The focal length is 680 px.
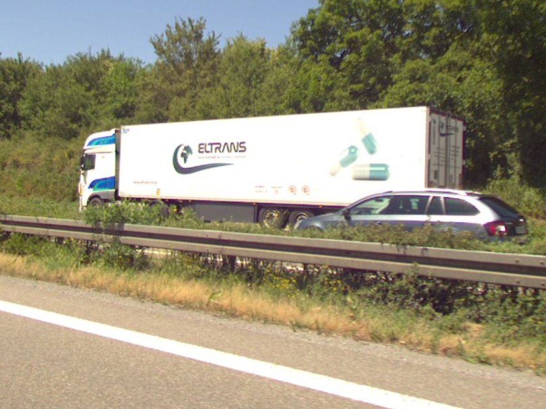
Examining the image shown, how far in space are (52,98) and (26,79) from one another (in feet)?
36.4

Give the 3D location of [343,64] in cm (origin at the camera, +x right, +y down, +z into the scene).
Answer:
(391, -771, 3854)

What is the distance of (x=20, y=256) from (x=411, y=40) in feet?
90.7

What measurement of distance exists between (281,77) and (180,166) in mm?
15035

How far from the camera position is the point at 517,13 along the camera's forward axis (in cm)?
2807

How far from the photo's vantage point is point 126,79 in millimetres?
56534

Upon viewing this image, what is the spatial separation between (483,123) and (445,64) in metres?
16.1

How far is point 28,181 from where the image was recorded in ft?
165

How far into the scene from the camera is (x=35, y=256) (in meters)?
11.3

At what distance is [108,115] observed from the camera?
181ft

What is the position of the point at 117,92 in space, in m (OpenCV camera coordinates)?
(-13.28, -9.24, 56.56)

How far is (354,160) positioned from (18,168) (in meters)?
40.8

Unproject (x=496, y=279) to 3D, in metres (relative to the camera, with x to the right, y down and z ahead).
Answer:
(2.12, 0.69, 6.74)

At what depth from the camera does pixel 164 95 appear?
156ft

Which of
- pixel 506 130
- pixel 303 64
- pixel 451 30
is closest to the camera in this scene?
pixel 506 130

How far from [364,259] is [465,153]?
12289mm

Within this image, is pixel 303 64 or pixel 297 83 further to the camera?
pixel 303 64

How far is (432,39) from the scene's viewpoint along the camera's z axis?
1357 inches

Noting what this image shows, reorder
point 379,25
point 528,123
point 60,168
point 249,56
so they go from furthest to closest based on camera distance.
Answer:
point 60,168 → point 249,56 → point 379,25 → point 528,123

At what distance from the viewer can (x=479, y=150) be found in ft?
61.6

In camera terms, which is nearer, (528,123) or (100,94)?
(528,123)

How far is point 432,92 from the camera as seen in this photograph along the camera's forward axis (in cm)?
3048

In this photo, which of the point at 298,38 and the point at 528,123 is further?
the point at 298,38
